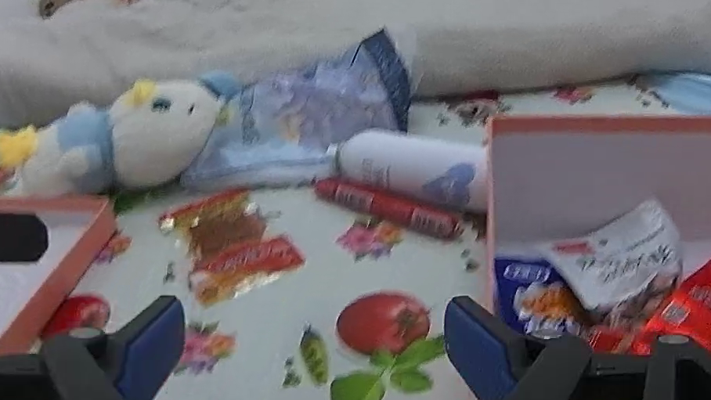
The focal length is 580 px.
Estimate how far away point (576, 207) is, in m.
0.428
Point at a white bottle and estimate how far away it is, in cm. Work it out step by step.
Position in the image: (442, 173)
Edge pixels: (409, 197), (419, 136)
Size in pixels = sqrt((419 - 409)**2 + (197 - 136)**2) = 62 px
Real size ~ 5.6 cm
Depth = focal length * real size / size in pixels = 580 * 5.6 / 62 = 52.4 cm
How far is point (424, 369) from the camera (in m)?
0.366
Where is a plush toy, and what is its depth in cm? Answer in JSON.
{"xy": [138, 141], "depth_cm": 56.6}
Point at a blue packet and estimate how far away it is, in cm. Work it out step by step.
Position in the image: (276, 134)
Edge pixels: (183, 172), (410, 80)
Size in pixels = sqrt((410 - 183)**2 + (172 - 80)**2) = 245 px
Real size ~ 24.8 cm
Depth = focal length * real size / size in pixels = 580 * 24.8 / 245 = 58.7 cm
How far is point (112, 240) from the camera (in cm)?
54.7
